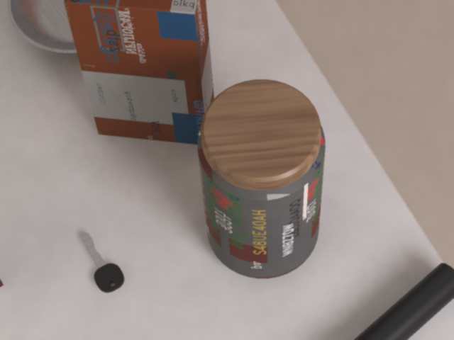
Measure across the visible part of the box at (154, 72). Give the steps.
Physical size ≈ 9.6 cm
Endpoints: (82, 72), (211, 72)
Apparent size = 211 - 82 = 129 px
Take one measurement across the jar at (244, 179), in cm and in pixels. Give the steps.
Physical size ≈ 7.9 cm
Endpoints: (201, 179), (322, 179)
Apparent size = 322 - 201 = 121 px
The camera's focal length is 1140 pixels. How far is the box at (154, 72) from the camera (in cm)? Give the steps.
Depth = focal length * physical size / apparent size = 1140 * 9.6 / 129 = 84.8 cm
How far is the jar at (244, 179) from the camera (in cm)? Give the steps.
Depth = focal length * physical size / apparent size = 1140 * 7.9 / 121 = 74.4 cm
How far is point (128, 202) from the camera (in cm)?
86.3
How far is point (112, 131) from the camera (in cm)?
88.5
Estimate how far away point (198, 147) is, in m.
0.734
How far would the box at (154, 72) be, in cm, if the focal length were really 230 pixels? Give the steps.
Depth = focal length * physical size / apparent size = 230 * 9.6 / 129 = 17.1 cm
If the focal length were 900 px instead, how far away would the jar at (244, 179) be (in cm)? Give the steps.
Depth = focal length * physical size / apparent size = 900 * 7.9 / 121 = 58.8 cm
